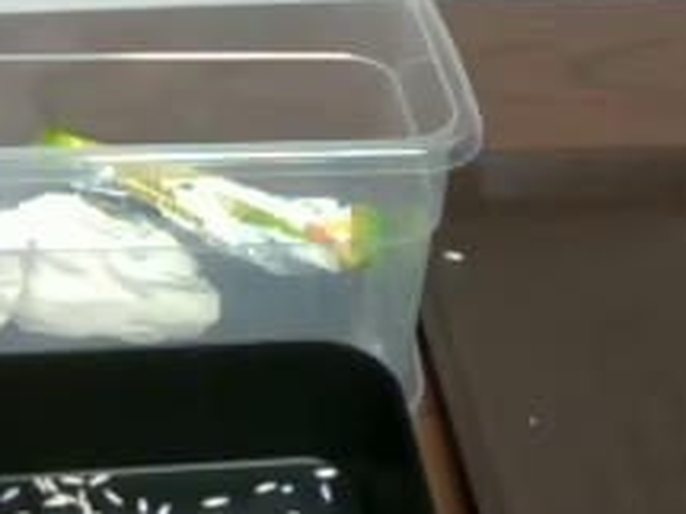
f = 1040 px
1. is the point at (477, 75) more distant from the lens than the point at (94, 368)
Yes
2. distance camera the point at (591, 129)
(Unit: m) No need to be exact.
About 0.51 m
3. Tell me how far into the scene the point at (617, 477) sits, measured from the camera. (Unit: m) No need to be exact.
About 0.32 m
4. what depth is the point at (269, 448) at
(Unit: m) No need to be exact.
About 0.31 m
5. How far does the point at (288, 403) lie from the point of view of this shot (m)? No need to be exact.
About 0.30 m
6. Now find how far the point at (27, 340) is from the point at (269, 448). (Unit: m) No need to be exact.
About 0.08 m
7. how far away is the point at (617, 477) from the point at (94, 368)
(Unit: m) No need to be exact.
About 0.16 m
